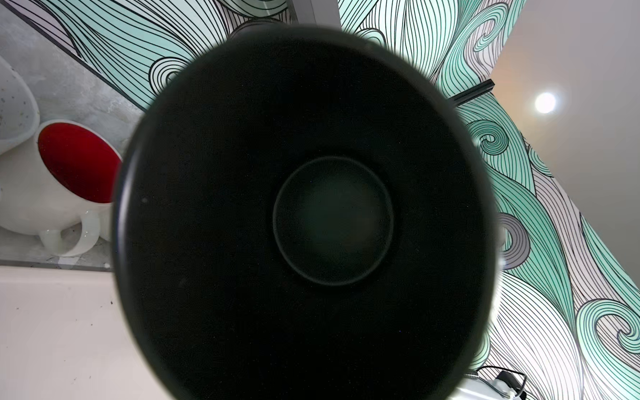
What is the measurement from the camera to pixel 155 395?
0.931 feet

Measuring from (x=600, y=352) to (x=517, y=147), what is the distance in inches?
22.58

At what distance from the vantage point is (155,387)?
0.944 feet

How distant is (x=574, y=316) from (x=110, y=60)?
120.2 centimetres

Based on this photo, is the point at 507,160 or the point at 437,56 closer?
the point at 437,56

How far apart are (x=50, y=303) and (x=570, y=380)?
3.409ft

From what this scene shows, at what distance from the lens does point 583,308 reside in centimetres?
63.7

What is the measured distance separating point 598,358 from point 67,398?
104.9 centimetres

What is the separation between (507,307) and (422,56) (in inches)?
27.88

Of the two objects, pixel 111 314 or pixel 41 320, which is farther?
pixel 111 314

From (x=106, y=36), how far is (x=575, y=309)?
1200 millimetres

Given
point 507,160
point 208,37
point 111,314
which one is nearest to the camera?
point 111,314

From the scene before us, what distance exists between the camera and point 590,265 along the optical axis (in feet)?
2.177

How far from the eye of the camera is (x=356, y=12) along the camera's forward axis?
523 mm

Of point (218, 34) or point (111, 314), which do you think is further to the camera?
point (218, 34)

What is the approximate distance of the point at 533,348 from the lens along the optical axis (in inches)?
24.97

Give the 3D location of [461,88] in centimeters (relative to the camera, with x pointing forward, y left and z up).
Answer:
(86.6, -50.2, 36.8)

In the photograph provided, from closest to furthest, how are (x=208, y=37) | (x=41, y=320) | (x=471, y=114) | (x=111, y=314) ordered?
1. (x=41, y=320)
2. (x=111, y=314)
3. (x=208, y=37)
4. (x=471, y=114)

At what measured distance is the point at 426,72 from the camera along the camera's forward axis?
740 mm

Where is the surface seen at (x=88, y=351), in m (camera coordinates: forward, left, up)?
(0.243, 0.236, -0.144)

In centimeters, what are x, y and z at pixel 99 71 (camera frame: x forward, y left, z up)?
(44.4, 39.2, 21.3)

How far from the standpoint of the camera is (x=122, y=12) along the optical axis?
398 millimetres

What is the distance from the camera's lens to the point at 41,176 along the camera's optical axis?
20.5 centimetres
